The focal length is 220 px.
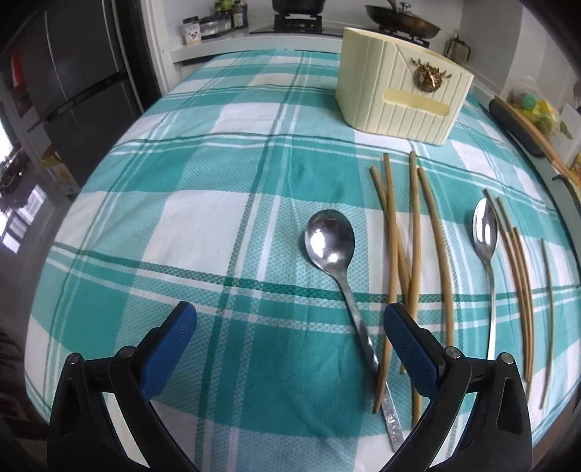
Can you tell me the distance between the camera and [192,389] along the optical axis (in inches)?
4.17

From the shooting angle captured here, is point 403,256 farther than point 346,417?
Yes

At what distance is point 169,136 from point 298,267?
24.1 centimetres

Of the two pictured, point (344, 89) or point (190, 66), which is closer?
point (344, 89)

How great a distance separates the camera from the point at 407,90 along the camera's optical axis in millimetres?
182

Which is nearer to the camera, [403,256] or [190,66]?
[403,256]

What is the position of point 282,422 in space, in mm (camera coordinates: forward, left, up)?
(98, 3, -105)

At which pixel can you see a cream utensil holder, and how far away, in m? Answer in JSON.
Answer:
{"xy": [399, 91], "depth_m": 0.185}

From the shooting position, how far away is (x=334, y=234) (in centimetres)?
14.4

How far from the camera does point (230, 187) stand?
189 millimetres

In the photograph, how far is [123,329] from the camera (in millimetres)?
122

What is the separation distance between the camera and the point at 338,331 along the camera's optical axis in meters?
0.129

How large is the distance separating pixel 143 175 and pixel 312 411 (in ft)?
0.866

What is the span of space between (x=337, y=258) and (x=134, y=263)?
0.514 feet

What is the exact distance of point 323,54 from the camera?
461 mm

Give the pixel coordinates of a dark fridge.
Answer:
(72, 91)

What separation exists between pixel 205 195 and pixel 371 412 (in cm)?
20.6

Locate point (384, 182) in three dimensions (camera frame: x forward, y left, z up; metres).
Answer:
(0.197, -0.092, 0.056)

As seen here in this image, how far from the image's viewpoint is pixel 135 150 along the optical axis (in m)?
0.229
